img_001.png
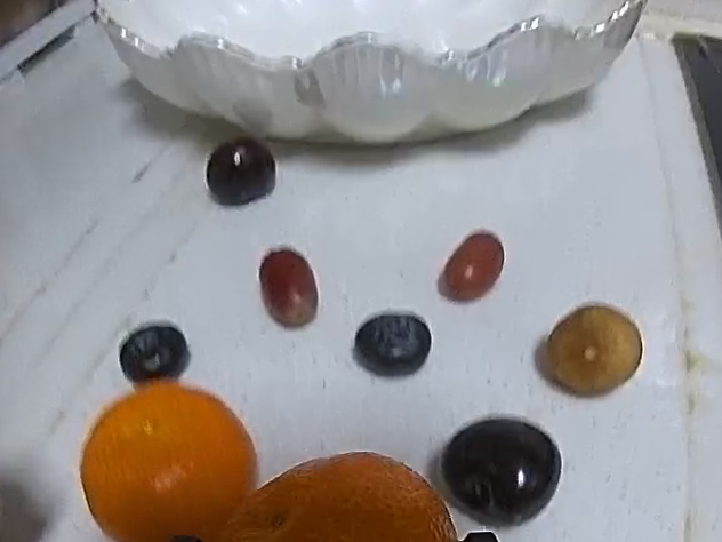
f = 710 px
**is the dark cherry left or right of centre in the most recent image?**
Left

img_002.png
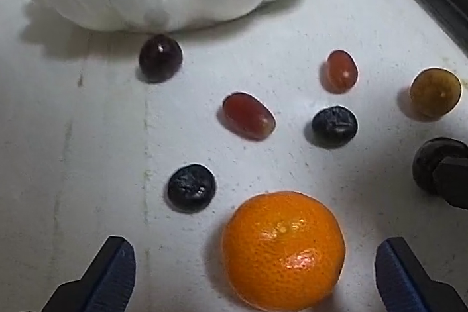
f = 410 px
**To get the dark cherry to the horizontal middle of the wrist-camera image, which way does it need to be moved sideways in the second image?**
Right

